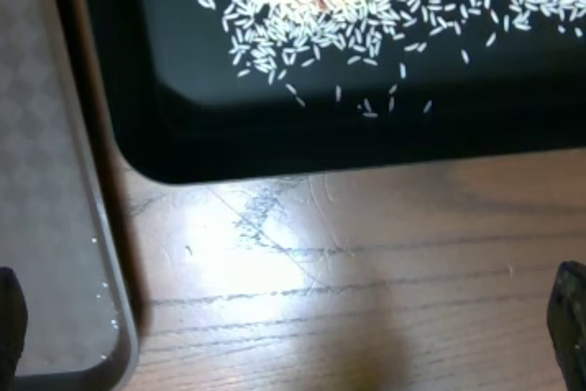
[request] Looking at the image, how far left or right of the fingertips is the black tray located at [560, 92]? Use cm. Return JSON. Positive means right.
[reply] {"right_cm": 13.1}
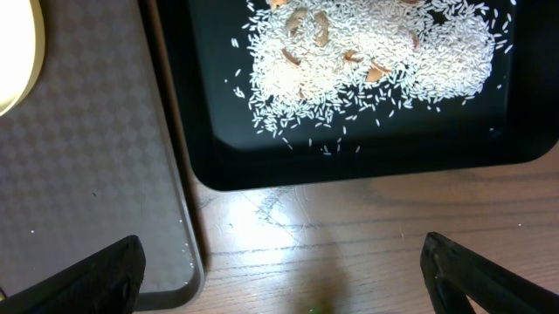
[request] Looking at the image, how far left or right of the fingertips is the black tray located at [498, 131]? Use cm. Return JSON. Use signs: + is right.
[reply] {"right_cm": 18.7}
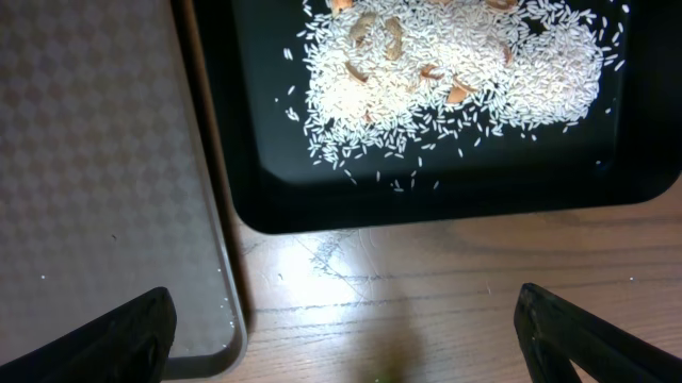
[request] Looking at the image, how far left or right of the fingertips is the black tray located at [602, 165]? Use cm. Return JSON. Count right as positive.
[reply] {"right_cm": 18.5}
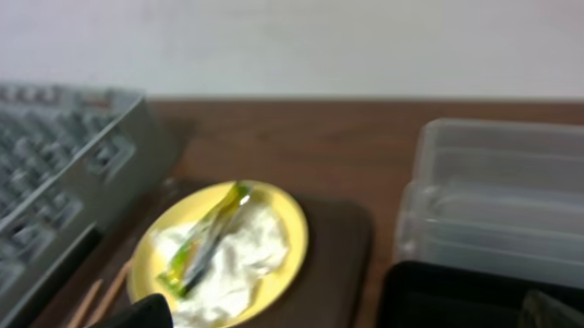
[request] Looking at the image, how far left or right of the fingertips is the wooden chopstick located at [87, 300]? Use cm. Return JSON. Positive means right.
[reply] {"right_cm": -26.1}
